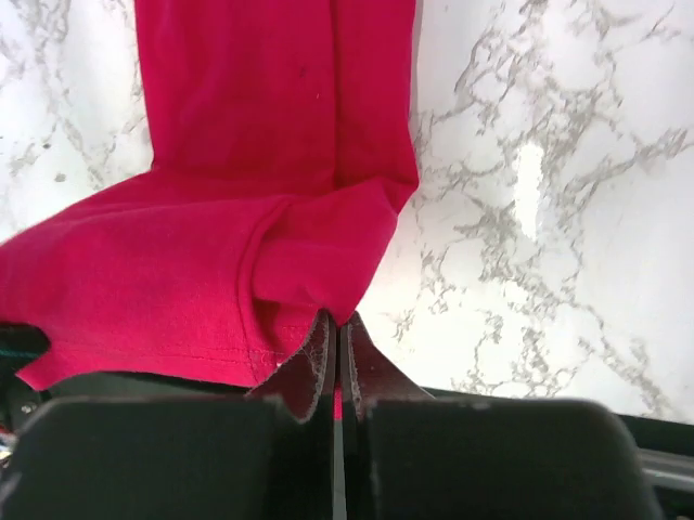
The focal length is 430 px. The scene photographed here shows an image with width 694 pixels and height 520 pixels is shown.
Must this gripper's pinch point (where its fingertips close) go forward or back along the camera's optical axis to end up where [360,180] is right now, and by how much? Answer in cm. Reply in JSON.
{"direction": "forward", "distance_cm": 9.8}

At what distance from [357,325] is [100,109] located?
273mm

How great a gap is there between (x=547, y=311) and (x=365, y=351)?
0.19 metres

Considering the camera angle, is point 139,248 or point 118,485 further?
point 139,248

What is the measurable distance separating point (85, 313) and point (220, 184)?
0.11 metres

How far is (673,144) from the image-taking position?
8.20 inches

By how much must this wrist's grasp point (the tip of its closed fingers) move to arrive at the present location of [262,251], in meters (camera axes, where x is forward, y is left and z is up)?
(-0.001, 0.027, 0.024)

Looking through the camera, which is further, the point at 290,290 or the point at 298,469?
the point at 290,290

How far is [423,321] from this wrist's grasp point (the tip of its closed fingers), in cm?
13.7

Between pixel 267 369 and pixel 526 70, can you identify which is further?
pixel 526 70

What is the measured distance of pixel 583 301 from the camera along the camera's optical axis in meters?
0.24

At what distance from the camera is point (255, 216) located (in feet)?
0.51

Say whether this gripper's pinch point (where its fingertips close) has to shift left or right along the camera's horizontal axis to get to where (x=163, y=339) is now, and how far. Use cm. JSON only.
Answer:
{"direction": "left", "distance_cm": 6.6}

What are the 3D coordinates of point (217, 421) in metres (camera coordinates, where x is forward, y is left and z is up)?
(0.033, 0.010, -0.013)

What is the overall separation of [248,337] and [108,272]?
6.2cm

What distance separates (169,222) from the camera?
164 mm

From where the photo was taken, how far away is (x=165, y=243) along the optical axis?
15.9cm

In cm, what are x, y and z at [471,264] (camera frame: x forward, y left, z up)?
(25.5, -7.6, -0.2)

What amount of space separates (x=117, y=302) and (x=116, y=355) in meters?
0.03

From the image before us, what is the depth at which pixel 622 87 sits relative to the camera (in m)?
0.21

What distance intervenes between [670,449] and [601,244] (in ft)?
0.46

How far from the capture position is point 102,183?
1.027 ft

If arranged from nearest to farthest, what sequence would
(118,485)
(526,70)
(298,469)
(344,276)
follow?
(118,485)
(298,469)
(344,276)
(526,70)

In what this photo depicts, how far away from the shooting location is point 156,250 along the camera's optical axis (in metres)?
0.16

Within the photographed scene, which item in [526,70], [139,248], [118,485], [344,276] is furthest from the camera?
[526,70]

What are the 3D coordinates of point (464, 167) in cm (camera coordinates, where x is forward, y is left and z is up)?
(23.9, -6.8, 5.3)

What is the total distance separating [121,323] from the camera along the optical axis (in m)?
0.16
